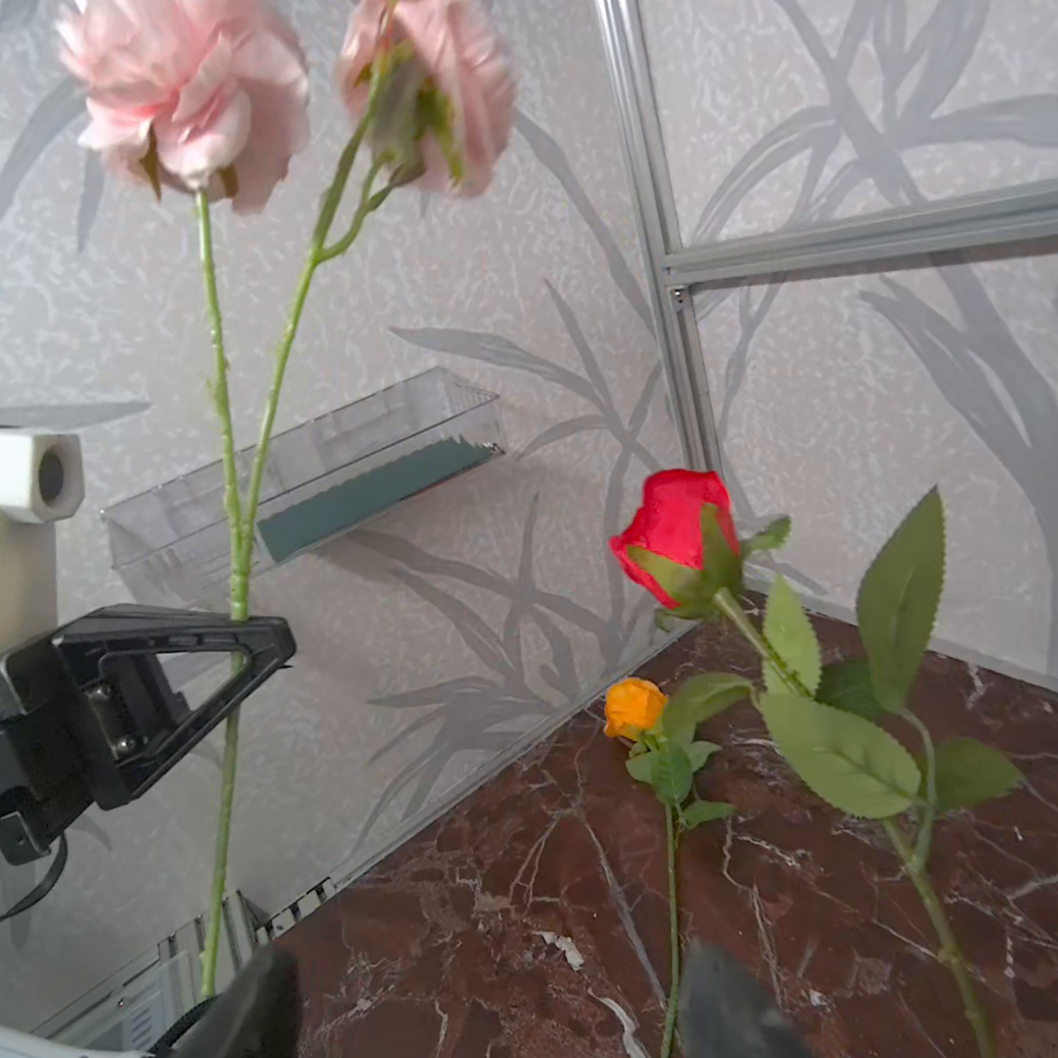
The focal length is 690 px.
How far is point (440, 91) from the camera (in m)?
0.226
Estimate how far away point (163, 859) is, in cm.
72.0
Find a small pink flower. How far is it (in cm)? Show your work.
Location: (184, 55)
Endpoints: (89, 88), (308, 88)
Apparent size = 308 - 89 = 219 px
Real size ≈ 6.3 cm
Distance from the camera = focal length × real size / apparent size = 690 × 6.3 / 219 = 19.8 cm
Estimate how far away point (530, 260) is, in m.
0.746
